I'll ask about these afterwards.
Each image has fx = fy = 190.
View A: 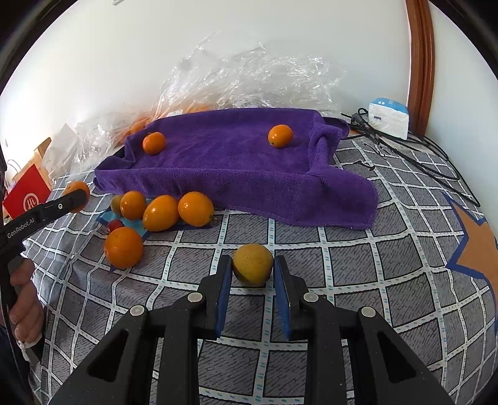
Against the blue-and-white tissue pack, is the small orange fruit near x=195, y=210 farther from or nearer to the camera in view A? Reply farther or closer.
Closer
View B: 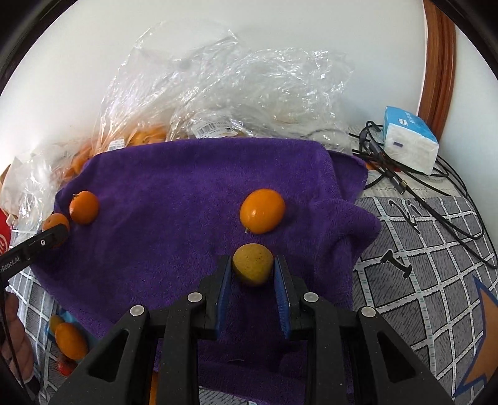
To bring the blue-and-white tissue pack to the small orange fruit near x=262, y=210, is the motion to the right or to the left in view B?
Left
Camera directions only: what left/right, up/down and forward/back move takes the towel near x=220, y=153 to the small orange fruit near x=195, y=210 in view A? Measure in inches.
Left by 0.1 inches, then down by 3.1 inches, then back by 3.7 inches
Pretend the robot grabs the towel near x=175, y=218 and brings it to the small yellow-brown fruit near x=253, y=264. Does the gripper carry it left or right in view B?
Right
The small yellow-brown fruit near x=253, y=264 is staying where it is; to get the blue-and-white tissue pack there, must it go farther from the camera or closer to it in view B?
Closer
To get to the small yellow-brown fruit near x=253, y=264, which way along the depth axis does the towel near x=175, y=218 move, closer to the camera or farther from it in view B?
Closer
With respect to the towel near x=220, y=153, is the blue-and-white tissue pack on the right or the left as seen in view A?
Right
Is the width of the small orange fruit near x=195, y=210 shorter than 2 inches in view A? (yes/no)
Yes
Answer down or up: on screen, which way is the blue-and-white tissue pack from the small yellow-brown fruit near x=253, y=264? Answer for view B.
Up
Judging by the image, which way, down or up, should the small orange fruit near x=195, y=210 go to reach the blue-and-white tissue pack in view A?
Up
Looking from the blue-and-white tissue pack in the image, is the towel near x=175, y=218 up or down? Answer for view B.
Down
